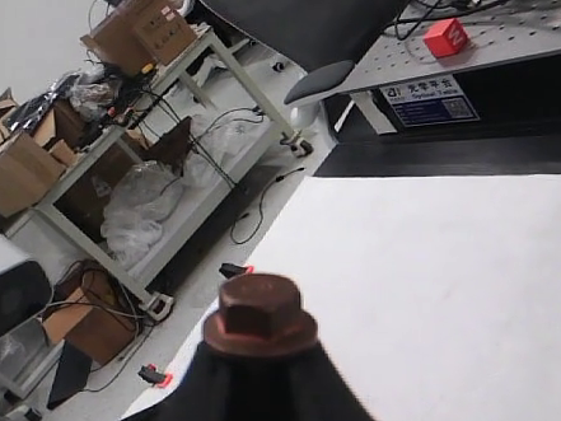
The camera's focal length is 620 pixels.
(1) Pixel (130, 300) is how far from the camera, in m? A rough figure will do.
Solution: 2.72
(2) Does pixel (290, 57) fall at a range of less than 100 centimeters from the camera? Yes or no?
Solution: No
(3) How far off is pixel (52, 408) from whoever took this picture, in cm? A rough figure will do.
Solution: 272
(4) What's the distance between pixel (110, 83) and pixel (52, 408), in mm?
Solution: 1437
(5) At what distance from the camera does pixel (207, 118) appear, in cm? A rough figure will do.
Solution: 325
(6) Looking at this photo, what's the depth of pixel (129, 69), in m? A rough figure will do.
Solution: 2.74
